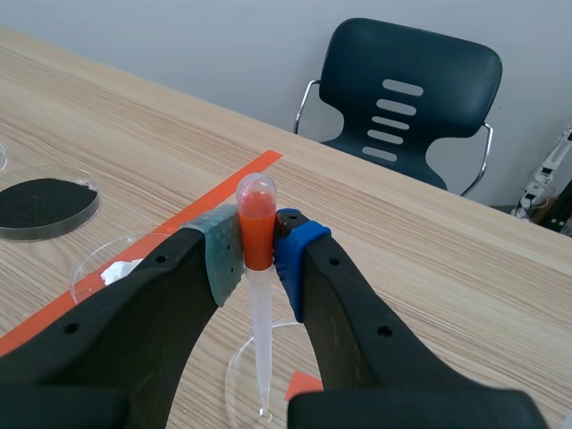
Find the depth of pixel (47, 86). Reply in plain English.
Seen from the camera, pixel (47, 86) lies at a depth of 473 millimetres.
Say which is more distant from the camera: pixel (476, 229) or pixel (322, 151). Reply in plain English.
Of the pair pixel (476, 229) and pixel (322, 151), the one farther out is pixel (322, 151).
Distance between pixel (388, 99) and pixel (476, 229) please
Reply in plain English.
A straight line from pixel (388, 99) to pixel (476, 229) would be 681 millimetres long.
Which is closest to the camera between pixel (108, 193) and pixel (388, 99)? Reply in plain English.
Depth-wise, of pixel (108, 193) and pixel (388, 99), the nearer is pixel (108, 193).
